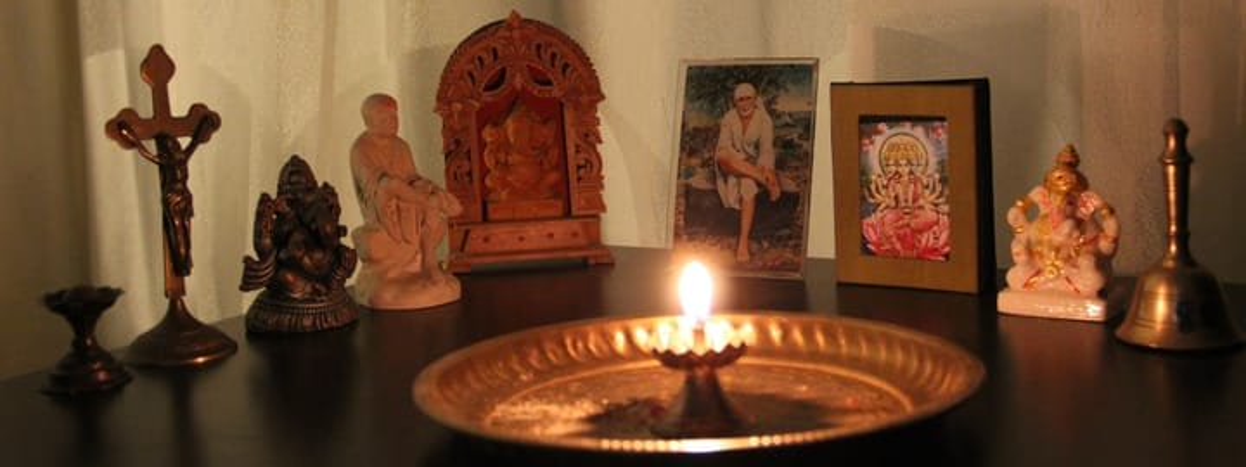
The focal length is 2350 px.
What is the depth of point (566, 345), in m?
1.180
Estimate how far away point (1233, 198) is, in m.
1.322
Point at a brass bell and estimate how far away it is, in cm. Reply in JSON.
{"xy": [1177, 275], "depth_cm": 116.7}
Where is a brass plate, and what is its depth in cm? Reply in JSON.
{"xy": [635, 390], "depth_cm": 112.9}
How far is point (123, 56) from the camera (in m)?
1.472
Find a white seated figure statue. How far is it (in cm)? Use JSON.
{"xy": [397, 218], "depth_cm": 134.3}
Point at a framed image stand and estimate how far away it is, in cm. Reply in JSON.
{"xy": [914, 184], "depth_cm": 131.1}
